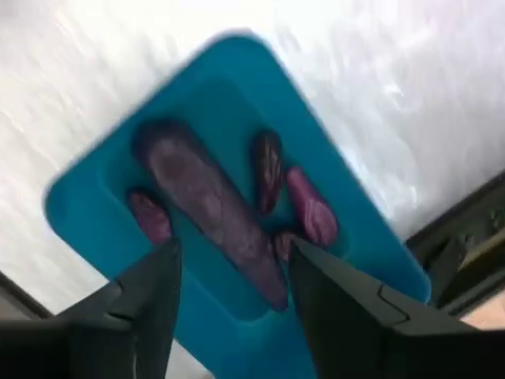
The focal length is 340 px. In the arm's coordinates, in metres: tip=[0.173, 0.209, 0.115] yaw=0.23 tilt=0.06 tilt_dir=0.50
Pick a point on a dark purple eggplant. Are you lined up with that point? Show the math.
Dark purple eggplant: pixel (169, 152)
Where the gripper would land: (216, 176)
Offset right in the picture ≈ -0.024 m
Offset up in the picture ≈ 0.015 m
Picture right, in the arm's axes = (cos(yaw), sin(yaw)) = (cos(0.23), sin(0.23)) = (0.974, 0.228)
Picture up, in the arm's axes = (-sin(yaw), cos(yaw)) = (-0.228, 0.974)
Move = offset right · picture right + offset up · picture up = -0.024 · (0.974, 0.228) + 0.015 · (-0.228, 0.974) = (-0.027, 0.009) m
Goal = tip + move = (0.173, 0.209) + (-0.027, 0.009) = (0.146, 0.218) m
Length of the move = √((-0.027)² + 0.009²) = 0.028 m
Lined up (within 0.02 m)? 0.028 ≥ 0.02, so no
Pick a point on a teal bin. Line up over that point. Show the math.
Teal bin: pixel (251, 341)
Where the gripper would land: (216, 176)
Offset right in the picture ≈ 0.028 m
Offset up in the picture ≈ -0.124 m
Picture right, in the arm's axes = (cos(yaw), sin(yaw)) = (cos(0.23), sin(0.23)) = (0.974, 0.228)
Picture up, in the arm's axes = (-sin(yaw), cos(yaw)) = (-0.228, 0.974)
Move = offset right · picture right + offset up · picture up = 0.028 · (0.974, 0.228) + (-0.124) · (-0.228, 0.974) = (0.056, -0.114) m
Goal = tip + move = (0.173, 0.209) + (0.056, -0.114) = (0.229, 0.095) m
Length of the move = √(0.056² + (-0.114)²) = 0.127 m
Lined up before moving (within 0.02 m)? 0.127 ≥ 0.02, so no
